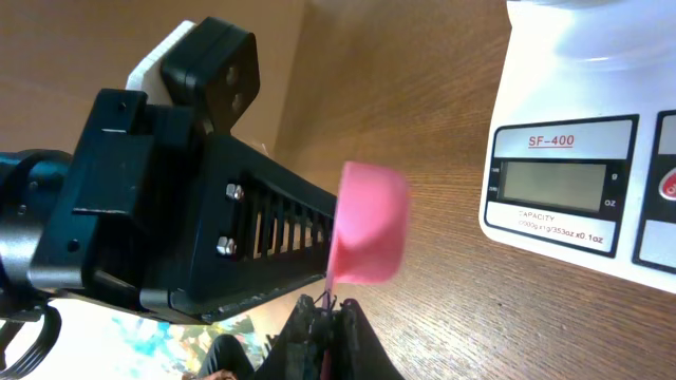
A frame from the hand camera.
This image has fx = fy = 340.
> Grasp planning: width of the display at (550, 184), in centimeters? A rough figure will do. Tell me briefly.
In reality, the display at (550, 184) is 2 centimeters wide.
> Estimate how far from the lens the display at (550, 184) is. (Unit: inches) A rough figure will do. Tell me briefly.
The z-distance from the camera to the display at (550, 184) is 6 inches.
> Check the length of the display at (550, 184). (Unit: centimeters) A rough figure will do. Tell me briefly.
The overall length of the display at (550, 184) works out to 5 centimeters.
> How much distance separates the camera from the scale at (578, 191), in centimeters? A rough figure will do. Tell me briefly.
From the lens, the scale at (578, 191) is about 15 centimeters away.
